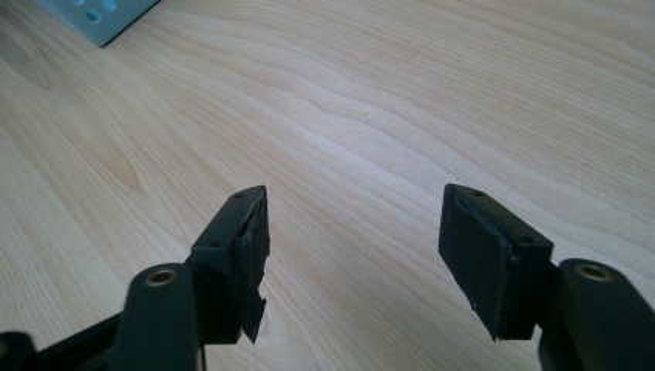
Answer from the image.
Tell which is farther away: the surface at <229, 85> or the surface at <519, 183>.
the surface at <229, 85>
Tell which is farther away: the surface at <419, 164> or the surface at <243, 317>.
the surface at <419, 164>
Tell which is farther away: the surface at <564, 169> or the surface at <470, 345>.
the surface at <564, 169>
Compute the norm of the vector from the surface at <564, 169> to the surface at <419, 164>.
6.8 centimeters
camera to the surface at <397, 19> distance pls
22.4 centimeters
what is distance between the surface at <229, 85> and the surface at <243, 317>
18.5 centimeters
